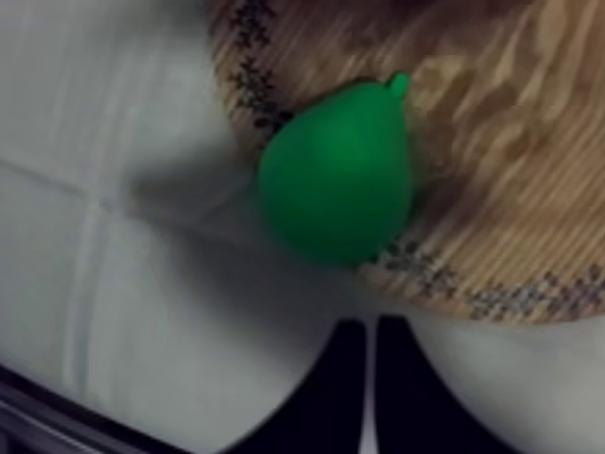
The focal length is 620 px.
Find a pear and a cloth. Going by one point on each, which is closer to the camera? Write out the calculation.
Pear: pixel (336, 197), depth ≈ 23.8 cm
Cloth: pixel (37, 46), depth ≈ 29.0 cm
Comparison: 23.8 < 29.0
Answer: pear
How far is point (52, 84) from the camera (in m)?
0.293
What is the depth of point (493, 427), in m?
0.314
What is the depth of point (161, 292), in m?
0.308
